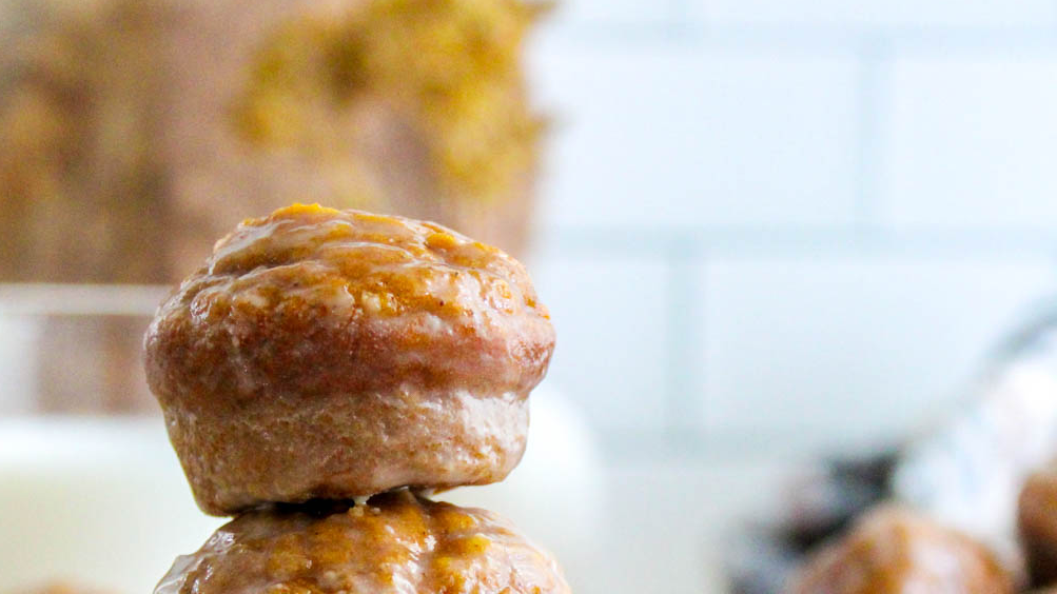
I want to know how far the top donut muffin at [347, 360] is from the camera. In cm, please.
~33.4 cm
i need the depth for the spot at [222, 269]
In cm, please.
~34.6 cm
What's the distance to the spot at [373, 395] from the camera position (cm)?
~33.6 cm
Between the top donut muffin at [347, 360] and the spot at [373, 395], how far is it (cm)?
~0.6 cm
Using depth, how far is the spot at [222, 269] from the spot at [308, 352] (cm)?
~2.0 cm
